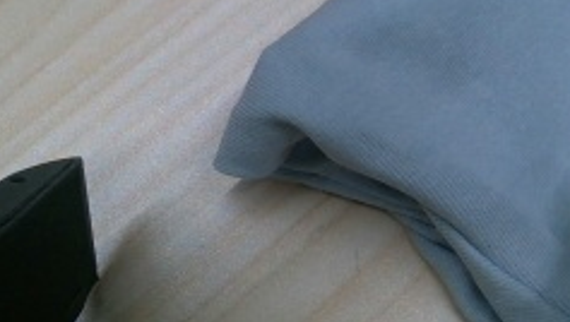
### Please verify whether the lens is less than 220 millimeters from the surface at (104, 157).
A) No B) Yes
B)

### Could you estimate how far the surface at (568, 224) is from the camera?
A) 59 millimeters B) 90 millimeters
B)

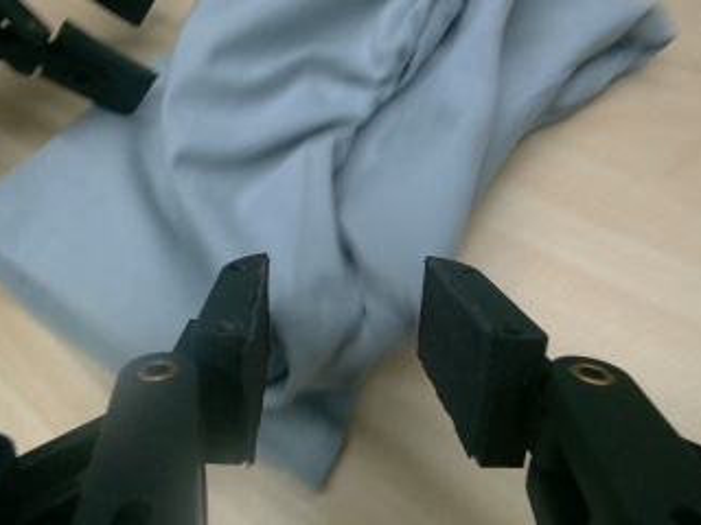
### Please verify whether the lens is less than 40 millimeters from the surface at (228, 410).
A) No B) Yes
A)

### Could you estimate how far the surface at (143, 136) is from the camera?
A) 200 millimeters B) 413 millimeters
A)

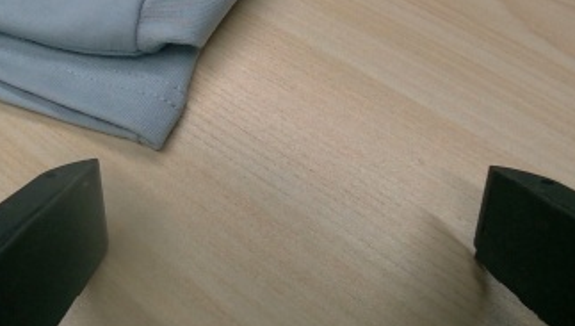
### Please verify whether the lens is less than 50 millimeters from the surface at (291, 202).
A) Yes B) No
B)

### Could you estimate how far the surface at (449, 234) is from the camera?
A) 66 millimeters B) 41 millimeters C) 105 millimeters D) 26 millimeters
C)

